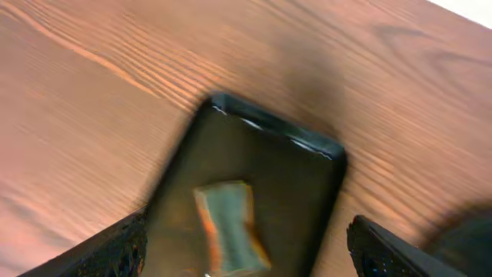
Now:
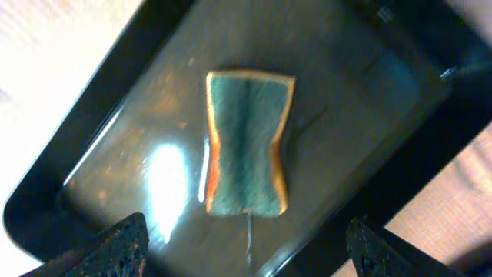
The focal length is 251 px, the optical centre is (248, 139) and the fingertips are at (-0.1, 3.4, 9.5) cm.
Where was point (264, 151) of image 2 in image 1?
[238, 227]
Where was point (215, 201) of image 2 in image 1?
[220, 271]
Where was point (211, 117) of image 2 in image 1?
[203, 215]
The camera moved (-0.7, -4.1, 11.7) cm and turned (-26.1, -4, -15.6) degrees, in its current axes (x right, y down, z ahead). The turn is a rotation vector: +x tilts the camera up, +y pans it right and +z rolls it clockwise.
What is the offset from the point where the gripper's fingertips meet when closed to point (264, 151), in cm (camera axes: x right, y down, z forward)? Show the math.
Same point in image 1: (238, 227)
Lens distortion: small
Without the rotation = (238, 227) rotated by (26.1, 4, 15.6) degrees = (249, 107)
Parallax in y = 107 - 151 = -44 px
Pixels from centre = 107 - 139 = -32 px
Depth = (focal length * move down - pixels from centre * move ahead) / parallax = (251 * (-4.1) - (-32) * 11.7) / (-44) = (-1029.1 - (-374.4)) / (-44) = -654.7 / (-44) = 14.9 cm
Right of the camera = (x - centre x) * depth / focal length = (264 - 248) * 14.9 / 251 = 0.9 cm
Down from the camera = (y - centre y) * depth / focal length = (151 - 139) * 14.9 / 251 = 0.7 cm
From the fingertips = (right, down, depth) - fingertips = (0.9, 0.7, 14.9) - (-0.1, 3.4, 9.5) = (1.0, -2.7, 5.4) cm
If I closed now, would that point be between the fingertips? no
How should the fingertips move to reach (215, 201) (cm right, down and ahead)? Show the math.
Same point in image 1: (220, 271)
Lens distortion: small
Without the rotation = (220, 271) rotated by (26.1, 4, 15.6) degrees = (224, 139)
Parallax in y = 139 - 201 = -62 px
Pixels from centre = 139 - 139 = 0 px
Depth = (focal length * move down - pixels from centre * move ahead) / parallax = (251 * (-4.1) - 0 * 11.7) / (-62) = (-1029.1 - 0) / (-62) = -1029.1 / (-62) = 16.6 cm
Right of the camera = (x - centre x) * depth / focal length = (215 - 248) * 16.6 / 251 = -2.2 cm
Down from the camera = (y - centre y) * depth / focal length = (201 - 139) * 16.6 / 251 = 4.1 cm
From the fingertips = (right, down, depth) - fingertips = (-2.2, 4.1, 16.6) - (-0.1, 3.4, 9.5) = (-2.1, 0.7, 7.1) cm
If I closed now, would that point be between the fingertips? no
